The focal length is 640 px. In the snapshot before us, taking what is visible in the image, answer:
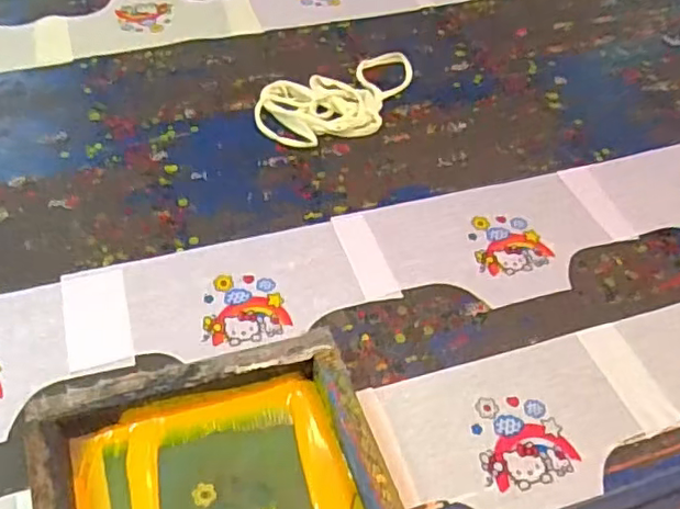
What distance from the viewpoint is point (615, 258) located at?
664mm

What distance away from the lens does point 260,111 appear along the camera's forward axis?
2.532ft

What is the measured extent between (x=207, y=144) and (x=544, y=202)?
384 mm

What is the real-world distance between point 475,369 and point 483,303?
73 millimetres

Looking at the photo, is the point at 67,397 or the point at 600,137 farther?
the point at 600,137

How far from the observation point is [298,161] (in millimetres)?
727

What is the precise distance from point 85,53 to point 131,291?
0.41 meters

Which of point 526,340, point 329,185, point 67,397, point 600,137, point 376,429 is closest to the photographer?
point 67,397

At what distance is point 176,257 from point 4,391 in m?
0.19

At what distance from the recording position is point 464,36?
0.90 m

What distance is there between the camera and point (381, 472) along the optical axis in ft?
1.54

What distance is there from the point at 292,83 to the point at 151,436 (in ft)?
1.52

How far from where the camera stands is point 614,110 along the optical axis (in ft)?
2.71

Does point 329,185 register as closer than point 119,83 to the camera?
Yes

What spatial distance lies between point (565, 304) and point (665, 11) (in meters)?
0.60

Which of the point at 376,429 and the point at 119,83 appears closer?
the point at 376,429

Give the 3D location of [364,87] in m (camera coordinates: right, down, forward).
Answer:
(0.030, -0.209, 0.805)

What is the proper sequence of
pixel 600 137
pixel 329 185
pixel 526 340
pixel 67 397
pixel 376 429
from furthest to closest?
pixel 600 137, pixel 329 185, pixel 526 340, pixel 376 429, pixel 67 397

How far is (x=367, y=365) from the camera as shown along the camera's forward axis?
0.57 meters

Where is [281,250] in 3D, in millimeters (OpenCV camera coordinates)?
(-59, -4, 643)

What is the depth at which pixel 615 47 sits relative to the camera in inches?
36.10

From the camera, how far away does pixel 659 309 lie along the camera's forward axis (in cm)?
62.3

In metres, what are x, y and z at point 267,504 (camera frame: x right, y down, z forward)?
(-0.055, 0.190, 0.485)
